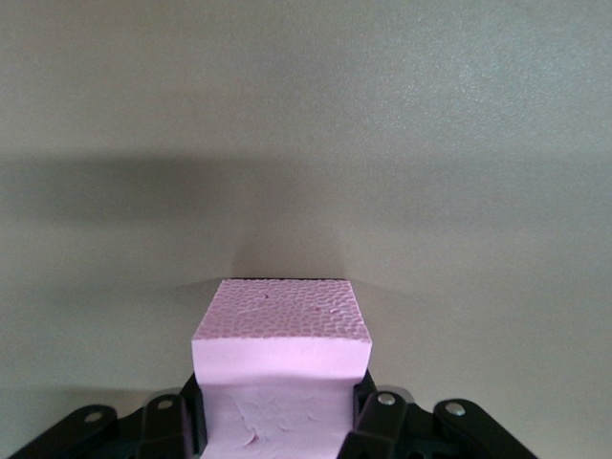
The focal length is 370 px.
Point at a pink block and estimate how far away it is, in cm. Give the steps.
Pixel: (281, 346)
Endpoints: (194, 369), (365, 369)
Apparent size = 365 − 194 = 171 px
Physical size ≈ 5.7 cm
Distance from the camera = focal length × physical size ÷ apparent size = 370 × 5.7 ÷ 171 = 12.3 cm
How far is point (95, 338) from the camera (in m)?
0.188
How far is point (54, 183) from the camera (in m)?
0.168
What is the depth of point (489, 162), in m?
0.165
